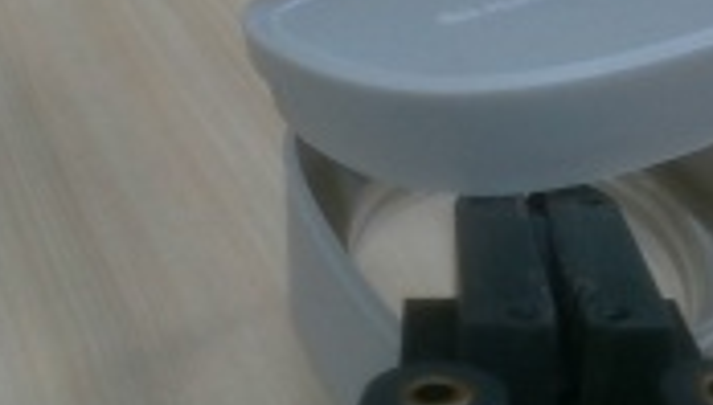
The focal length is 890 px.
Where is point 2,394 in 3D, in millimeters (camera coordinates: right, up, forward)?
(-87, -48, 231)

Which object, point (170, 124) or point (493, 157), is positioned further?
point (170, 124)

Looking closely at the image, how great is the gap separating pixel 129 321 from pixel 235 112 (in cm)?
8.8

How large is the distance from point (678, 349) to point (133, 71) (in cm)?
27.0

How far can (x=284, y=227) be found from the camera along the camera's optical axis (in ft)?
0.88

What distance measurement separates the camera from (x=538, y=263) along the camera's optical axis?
3.48 inches

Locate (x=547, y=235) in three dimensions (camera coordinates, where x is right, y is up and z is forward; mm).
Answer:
(21, -4, 95)

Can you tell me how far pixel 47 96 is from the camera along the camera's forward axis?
1.014ft

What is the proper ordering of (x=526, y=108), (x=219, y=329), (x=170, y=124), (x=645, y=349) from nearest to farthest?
(x=645, y=349), (x=526, y=108), (x=219, y=329), (x=170, y=124)

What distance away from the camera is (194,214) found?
0.27 m

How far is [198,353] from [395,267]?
5.8 centimetres

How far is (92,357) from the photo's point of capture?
23.9cm

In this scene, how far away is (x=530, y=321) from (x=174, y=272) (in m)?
0.19

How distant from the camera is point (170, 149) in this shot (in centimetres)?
29.2

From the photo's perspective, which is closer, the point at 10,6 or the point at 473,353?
the point at 473,353

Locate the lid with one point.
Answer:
(542, 55)

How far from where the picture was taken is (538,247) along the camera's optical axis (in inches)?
3.62

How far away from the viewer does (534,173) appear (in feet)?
0.38
